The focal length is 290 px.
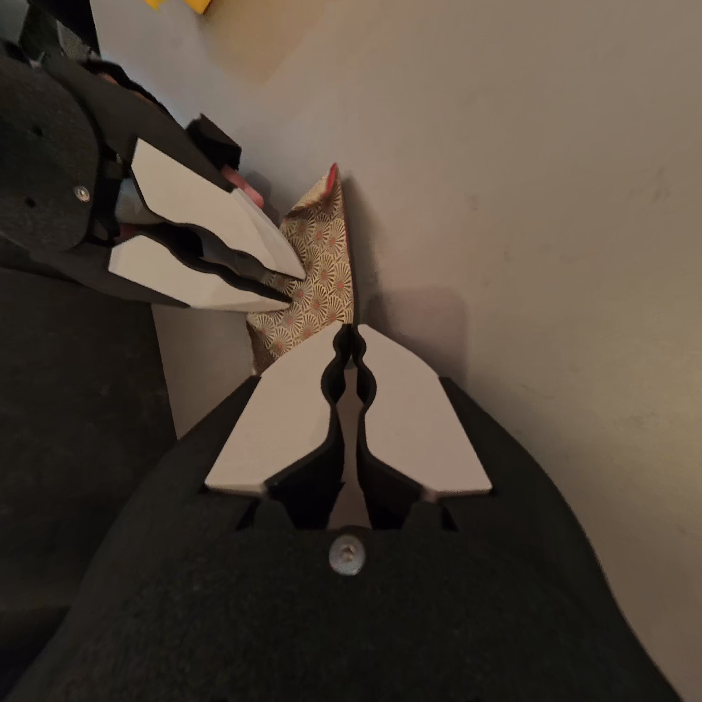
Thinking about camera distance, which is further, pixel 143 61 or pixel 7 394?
pixel 143 61

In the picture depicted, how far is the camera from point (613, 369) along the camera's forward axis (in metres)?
0.103

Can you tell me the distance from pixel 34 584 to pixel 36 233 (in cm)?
19.8

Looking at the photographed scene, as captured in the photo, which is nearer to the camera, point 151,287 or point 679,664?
point 679,664

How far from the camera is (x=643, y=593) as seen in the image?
0.098m

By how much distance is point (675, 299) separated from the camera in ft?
0.313

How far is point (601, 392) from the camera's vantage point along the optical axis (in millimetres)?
105

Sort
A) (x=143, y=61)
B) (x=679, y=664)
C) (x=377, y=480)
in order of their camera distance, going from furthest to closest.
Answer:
(x=143, y=61) → (x=679, y=664) → (x=377, y=480)

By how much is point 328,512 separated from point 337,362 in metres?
0.110

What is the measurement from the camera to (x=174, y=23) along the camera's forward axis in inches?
10.57

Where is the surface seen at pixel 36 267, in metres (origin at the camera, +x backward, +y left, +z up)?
(-0.245, 0.262, 0.070)

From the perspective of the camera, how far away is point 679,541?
0.094m

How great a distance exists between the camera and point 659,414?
0.097 meters

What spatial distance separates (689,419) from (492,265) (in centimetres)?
8.1

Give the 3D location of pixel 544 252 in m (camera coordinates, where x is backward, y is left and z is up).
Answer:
(-0.115, -0.075, 0.038)

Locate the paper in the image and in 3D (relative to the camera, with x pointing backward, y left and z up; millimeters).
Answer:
(322, 265), at (-166, 16, 48)

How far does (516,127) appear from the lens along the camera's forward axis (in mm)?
121

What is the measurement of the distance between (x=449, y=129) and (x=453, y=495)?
0.153 metres

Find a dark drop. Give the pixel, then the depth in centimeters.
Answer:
(77,379), 23.0 centimeters
